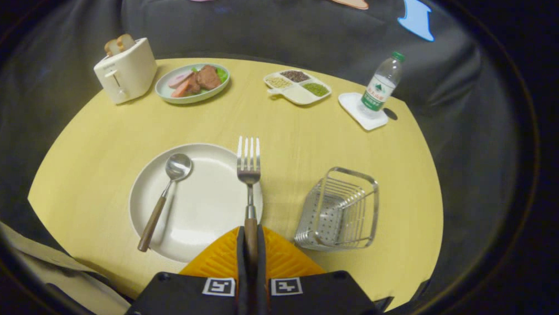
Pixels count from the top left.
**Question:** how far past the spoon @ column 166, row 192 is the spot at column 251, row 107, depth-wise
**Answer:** 17.0 cm.

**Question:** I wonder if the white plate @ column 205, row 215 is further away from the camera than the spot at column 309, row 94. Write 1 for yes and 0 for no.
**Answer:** 0

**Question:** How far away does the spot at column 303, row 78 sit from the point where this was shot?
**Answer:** 49.2 cm.

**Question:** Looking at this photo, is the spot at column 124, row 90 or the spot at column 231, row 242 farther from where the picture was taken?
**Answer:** The spot at column 124, row 90.

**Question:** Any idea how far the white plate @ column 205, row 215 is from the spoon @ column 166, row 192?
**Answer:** 7.5 cm.

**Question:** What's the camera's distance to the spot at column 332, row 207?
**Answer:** 28.8 cm.

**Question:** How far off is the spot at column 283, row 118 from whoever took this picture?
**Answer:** 39.7 cm.

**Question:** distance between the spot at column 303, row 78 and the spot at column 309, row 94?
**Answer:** 9.7 cm.

